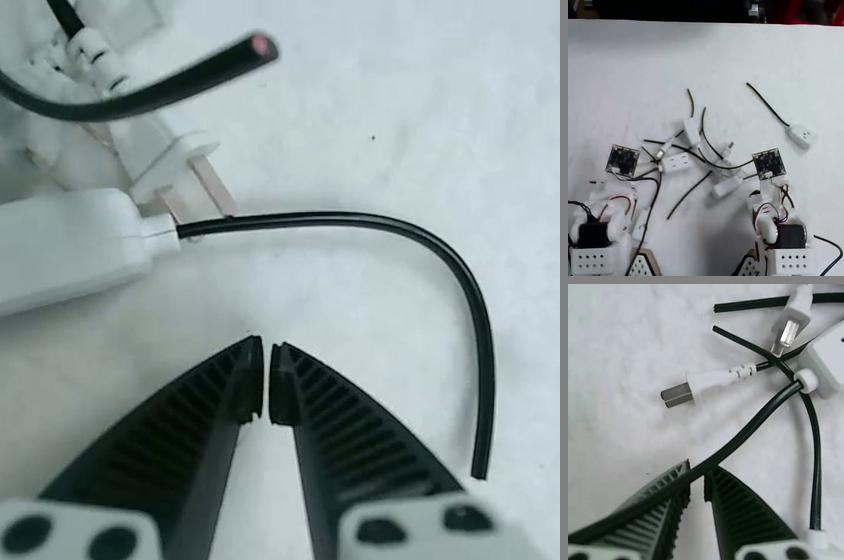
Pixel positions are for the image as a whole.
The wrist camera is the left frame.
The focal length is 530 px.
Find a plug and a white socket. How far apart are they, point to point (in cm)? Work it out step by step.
Plug: at (183, 165), depth ≈ 12.8 cm
White socket: at (18, 261), depth ≈ 11.9 cm
Difference across the image ≈ 4.2 cm
Depth difference = 12.8 − 11.9 = 0.9 cm
Distance = √(difference across the image² + depth difference²) = √(4.2² + 0.9²) = 4.3 cm
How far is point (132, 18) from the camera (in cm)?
12.9
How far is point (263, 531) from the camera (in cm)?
12.2
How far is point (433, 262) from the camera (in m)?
0.132
